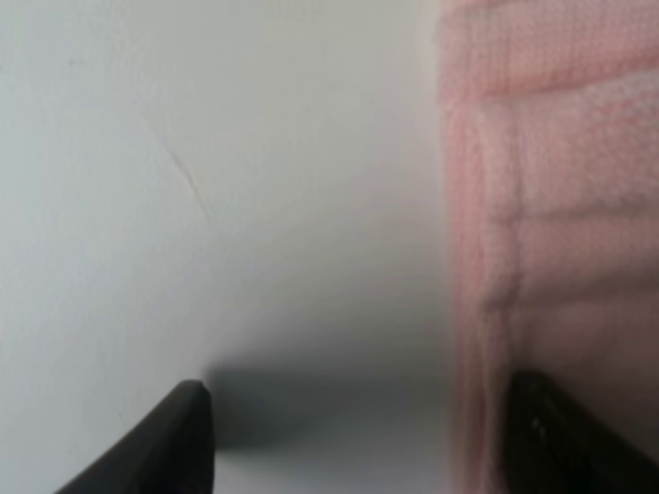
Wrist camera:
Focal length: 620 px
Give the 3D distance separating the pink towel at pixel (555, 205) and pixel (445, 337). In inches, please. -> They're about 1.2 in apart.
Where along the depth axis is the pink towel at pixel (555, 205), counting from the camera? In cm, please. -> About 10.1 cm from the camera.
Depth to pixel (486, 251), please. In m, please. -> Looks like 0.105 m.
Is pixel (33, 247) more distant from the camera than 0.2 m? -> nope
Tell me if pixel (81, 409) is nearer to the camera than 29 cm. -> yep
